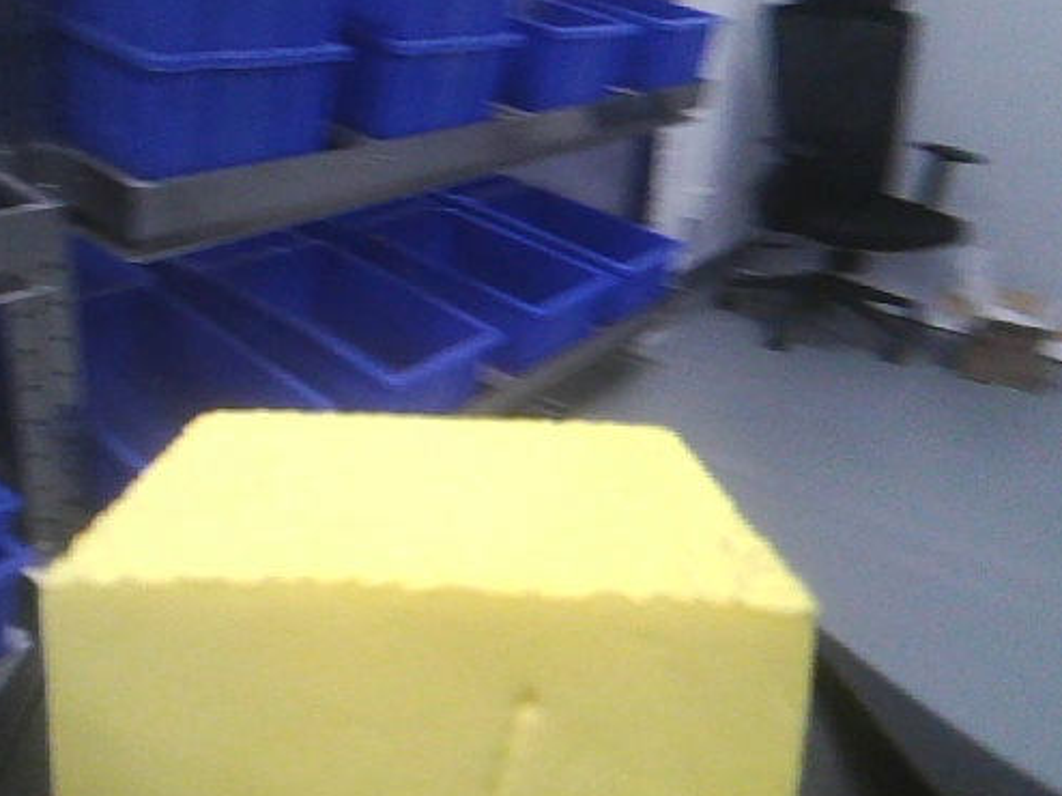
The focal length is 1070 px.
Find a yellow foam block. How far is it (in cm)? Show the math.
Pixel: (424, 573)
Opposite edges: (46, 684), (809, 684)
Apparent size = 809 - 46 = 763 px
Actual size: about 5.7 cm
Distance from the camera = focal length * actual size / apparent size = 1070 * 5.7 / 763 = 8.0 cm
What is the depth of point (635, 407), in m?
3.703
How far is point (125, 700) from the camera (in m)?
0.078
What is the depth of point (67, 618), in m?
0.077
